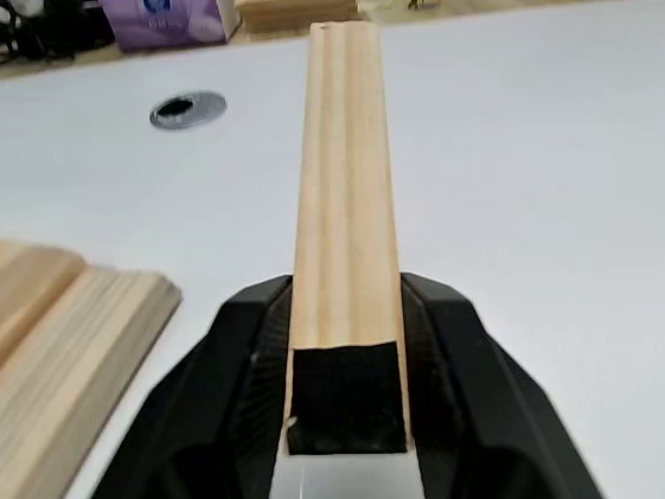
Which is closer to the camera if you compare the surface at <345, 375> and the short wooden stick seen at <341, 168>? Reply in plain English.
The surface at <345, 375>.
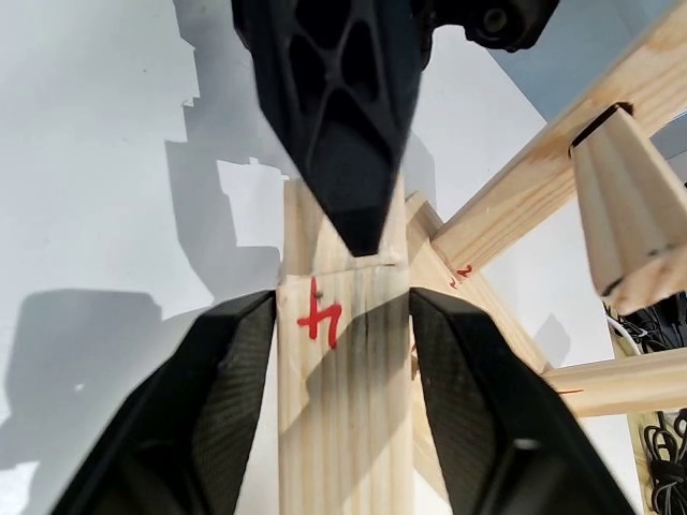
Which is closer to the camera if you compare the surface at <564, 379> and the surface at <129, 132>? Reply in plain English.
The surface at <129, 132>.
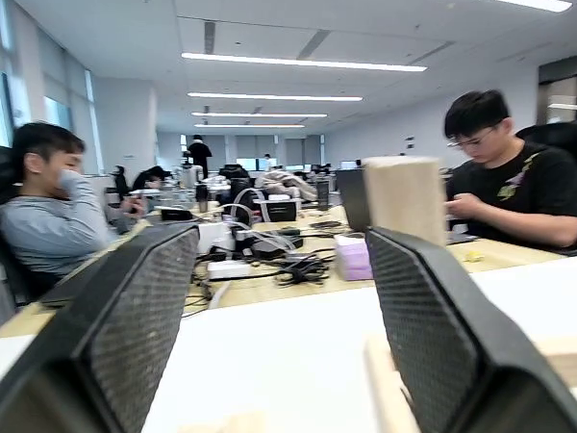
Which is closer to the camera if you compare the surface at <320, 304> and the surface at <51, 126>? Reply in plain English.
The surface at <320, 304>.
